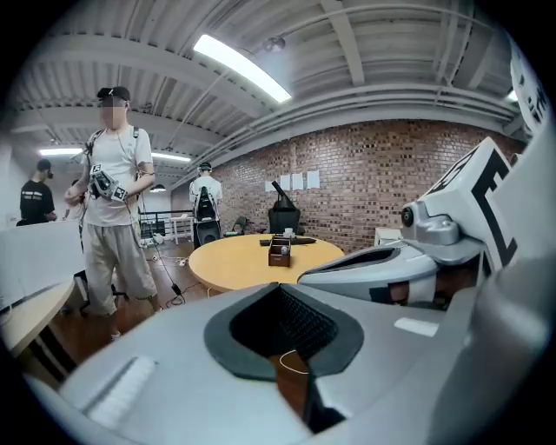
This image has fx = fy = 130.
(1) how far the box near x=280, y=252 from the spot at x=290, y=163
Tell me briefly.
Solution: Approximately 2.11 m.
